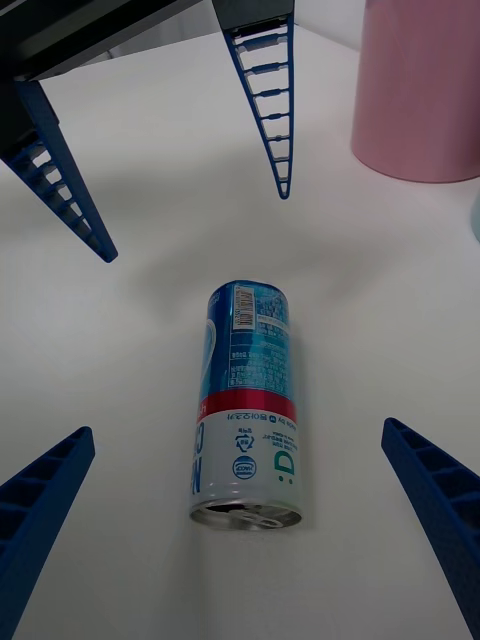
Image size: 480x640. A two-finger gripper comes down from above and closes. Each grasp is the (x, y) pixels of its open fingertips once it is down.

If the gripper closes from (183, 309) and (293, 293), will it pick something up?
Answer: No

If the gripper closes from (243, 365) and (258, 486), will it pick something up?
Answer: No

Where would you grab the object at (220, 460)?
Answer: [[184, 399], [313, 396]]

